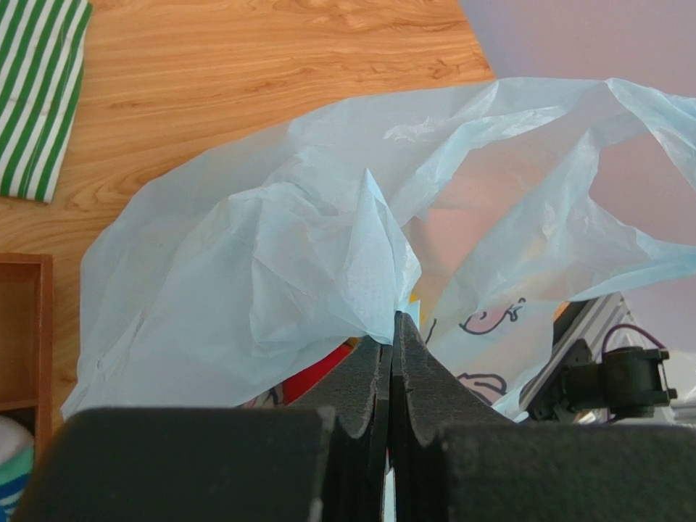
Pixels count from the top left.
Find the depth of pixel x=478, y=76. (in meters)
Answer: 0.783 meters or so.
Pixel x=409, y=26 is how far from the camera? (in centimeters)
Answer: About 70.5 centimeters from the camera.
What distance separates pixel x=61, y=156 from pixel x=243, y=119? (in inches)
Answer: Approximately 6.7 inches.
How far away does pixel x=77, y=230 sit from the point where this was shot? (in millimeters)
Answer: Depth: 371 millimeters.
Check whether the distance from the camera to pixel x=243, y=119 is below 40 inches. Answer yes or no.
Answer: yes
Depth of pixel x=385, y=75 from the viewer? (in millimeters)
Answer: Close to 638 millimeters.
